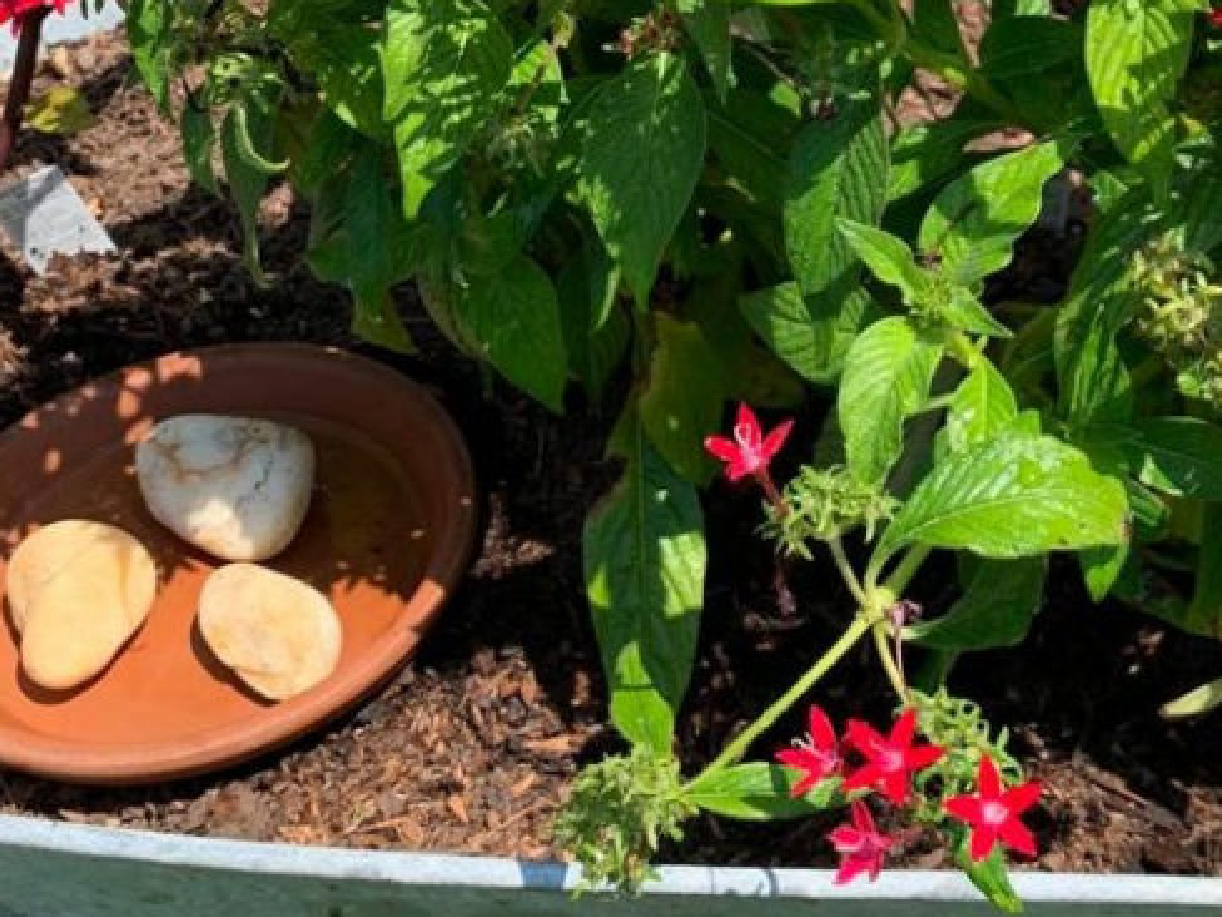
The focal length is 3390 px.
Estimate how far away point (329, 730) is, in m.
1.158
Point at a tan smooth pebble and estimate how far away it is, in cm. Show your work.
Position in the image: (226, 482)
Opposite edges: (136, 459), (309, 502)
Size in pixels = √((309 − 136)² + (502 − 459)²) = 178 px
True size ≈ 6.1 cm
Distance from the camera = focal length × true size ÷ size in pixels = 3390 × 6.1 ÷ 178 = 116.2 cm
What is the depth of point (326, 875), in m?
0.977
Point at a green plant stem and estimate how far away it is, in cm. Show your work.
Position in the image: (815, 670)
Opposite edges: (689, 792), (930, 552)
Size in pixels = √((930 − 689)² + (792 − 552)²) = 340 px
True size ≈ 9.7 cm
Distance from the camera = focal length × true size ÷ size in pixels = 3390 × 9.7 ÷ 340 = 96.7 cm
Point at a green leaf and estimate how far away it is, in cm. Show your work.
Position in the image: (644, 592)
Opposite edges: (639, 434), (647, 750)
Size in pixels = √((647 − 639)² + (750 − 434)²) = 316 px
True size ≈ 10.1 cm
Distance from the camera = focal length × true size ÷ size in pixels = 3390 × 10.1 ÷ 316 = 108.4 cm
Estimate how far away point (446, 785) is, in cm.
113.9
